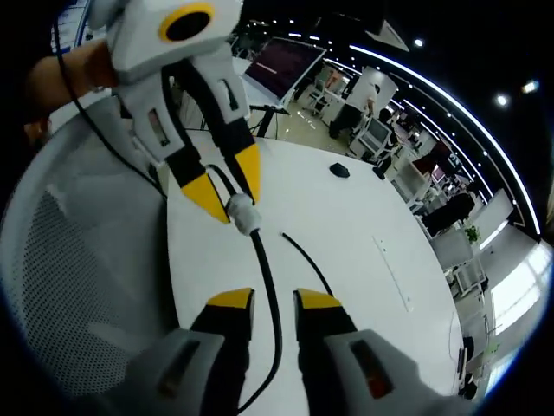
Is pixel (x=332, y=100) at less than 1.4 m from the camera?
No
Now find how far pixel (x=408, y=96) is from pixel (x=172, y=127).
About 7.004 m
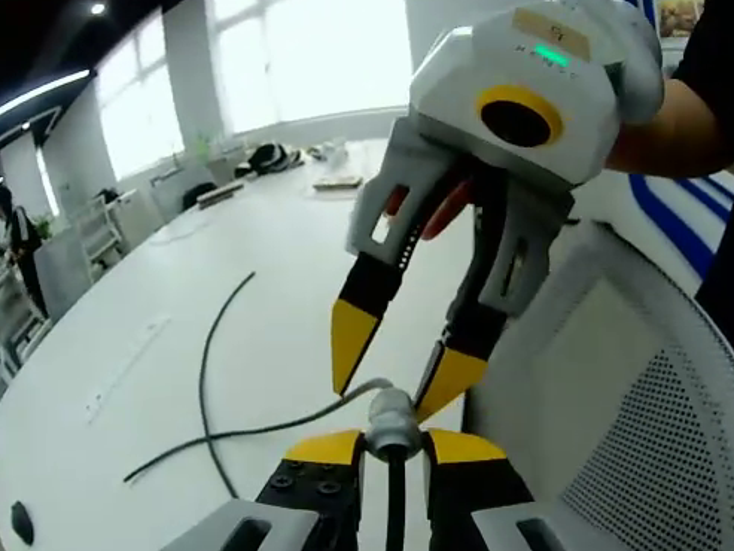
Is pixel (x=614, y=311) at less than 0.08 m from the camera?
No
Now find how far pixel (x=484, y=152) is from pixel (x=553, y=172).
About 0.028 m
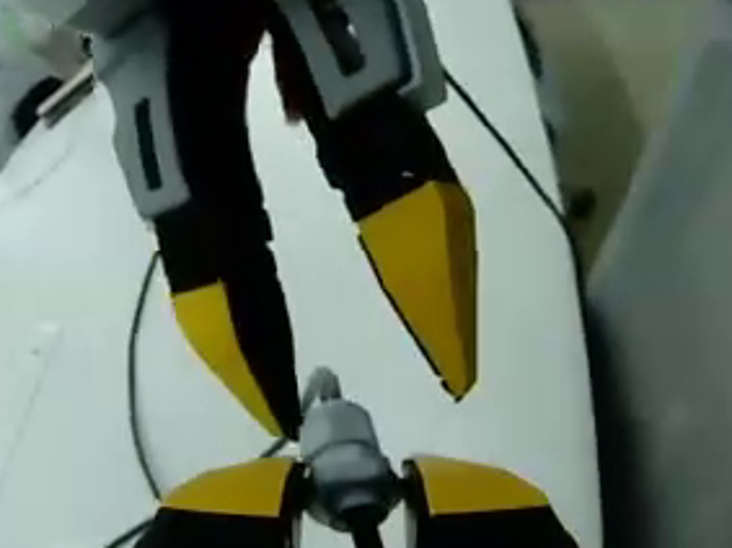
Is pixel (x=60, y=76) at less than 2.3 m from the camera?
Yes
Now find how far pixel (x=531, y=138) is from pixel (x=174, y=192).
About 0.426 m
